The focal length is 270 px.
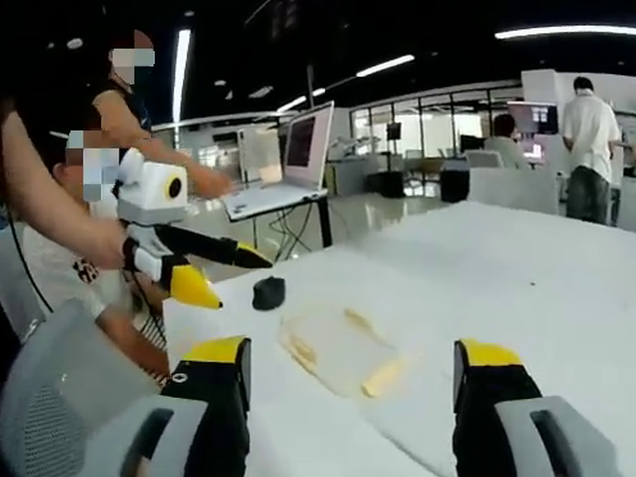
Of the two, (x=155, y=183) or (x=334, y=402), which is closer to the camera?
(x=155, y=183)

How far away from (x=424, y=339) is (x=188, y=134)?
18.704 feet

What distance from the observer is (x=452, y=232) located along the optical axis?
0.73 meters

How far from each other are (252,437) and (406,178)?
16.930 feet

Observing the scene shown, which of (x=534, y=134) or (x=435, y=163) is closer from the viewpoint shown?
(x=534, y=134)

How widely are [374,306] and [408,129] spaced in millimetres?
5333

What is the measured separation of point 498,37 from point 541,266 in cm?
422.3

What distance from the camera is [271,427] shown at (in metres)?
0.23

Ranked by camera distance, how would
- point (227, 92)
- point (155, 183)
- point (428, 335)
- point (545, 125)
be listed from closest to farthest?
point (155, 183), point (428, 335), point (545, 125), point (227, 92)

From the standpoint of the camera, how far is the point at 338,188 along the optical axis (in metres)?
5.14

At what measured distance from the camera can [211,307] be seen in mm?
200

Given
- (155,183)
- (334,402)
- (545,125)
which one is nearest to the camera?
(155,183)

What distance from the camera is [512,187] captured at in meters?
0.98

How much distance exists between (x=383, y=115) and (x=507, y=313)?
5.47 meters

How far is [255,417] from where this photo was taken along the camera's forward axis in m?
0.25

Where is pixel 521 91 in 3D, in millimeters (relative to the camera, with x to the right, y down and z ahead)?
(3921, -2871, 3607)

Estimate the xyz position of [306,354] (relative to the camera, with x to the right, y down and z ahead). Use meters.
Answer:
(-0.016, 0.143, 0.313)

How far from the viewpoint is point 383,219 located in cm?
342.2

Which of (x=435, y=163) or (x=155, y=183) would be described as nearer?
(x=155, y=183)

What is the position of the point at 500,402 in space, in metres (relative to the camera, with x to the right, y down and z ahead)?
(0.047, 0.046, 0.051)

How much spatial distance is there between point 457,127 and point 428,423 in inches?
222.29

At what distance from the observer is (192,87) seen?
154.19 inches

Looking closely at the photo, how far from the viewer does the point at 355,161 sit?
16.525 feet
